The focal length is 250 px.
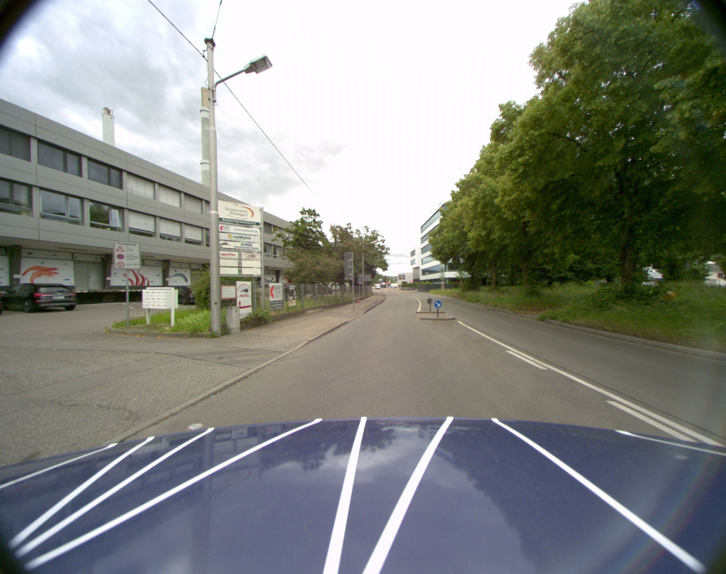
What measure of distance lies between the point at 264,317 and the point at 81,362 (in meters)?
5.28

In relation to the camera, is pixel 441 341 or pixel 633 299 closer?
pixel 441 341

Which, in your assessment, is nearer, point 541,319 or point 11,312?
point 541,319

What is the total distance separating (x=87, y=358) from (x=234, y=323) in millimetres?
3365

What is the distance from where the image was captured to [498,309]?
64.8 feet

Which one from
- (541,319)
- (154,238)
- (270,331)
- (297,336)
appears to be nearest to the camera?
(297,336)

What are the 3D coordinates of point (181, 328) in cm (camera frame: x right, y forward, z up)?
(-584, 813, -121)

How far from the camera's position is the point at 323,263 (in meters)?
20.0

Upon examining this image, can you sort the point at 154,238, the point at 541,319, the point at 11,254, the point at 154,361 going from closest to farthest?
the point at 154,361 < the point at 541,319 < the point at 11,254 < the point at 154,238

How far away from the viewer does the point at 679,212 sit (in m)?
9.57

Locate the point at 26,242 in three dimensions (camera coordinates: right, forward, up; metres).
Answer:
(-21.77, 16.43, 3.03)

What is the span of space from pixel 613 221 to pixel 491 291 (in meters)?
16.0

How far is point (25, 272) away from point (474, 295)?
126ft

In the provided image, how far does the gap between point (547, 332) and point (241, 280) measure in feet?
46.4

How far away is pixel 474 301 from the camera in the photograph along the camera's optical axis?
86.9 feet

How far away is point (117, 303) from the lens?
22044 mm

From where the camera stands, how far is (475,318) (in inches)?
600

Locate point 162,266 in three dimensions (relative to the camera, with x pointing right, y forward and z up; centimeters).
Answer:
(-2105, 2654, 246)

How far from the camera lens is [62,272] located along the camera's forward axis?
19.5 meters

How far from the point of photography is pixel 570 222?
14.4m

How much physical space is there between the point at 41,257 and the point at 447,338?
92.9 ft

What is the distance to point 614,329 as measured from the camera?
9.06 m
